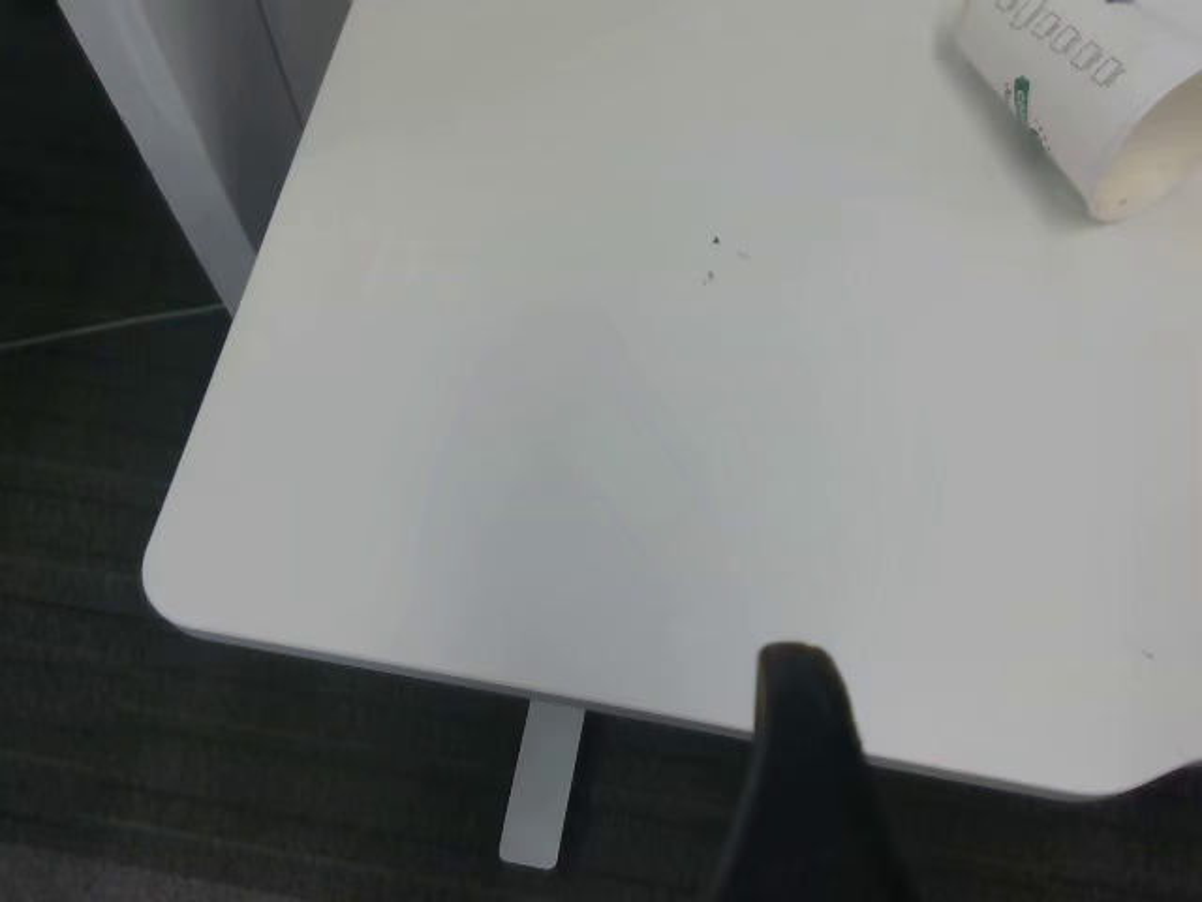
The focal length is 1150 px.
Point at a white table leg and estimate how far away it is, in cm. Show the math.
Position in the image: (547, 778)
Opposite edges: (514, 779), (569, 791)
Apparent size = sqrt((569 - 514)^2 + (791 - 779)^2) = 56 px
Actual size: about 6.7 cm
Distance = focal length * actual size / apparent size = 1150 * 6.7 / 56 = 137.6 cm
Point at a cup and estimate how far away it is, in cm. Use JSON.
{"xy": [1090, 96], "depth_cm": 52.7}
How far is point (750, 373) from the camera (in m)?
0.54
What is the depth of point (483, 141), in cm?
59.8
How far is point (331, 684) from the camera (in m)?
1.46
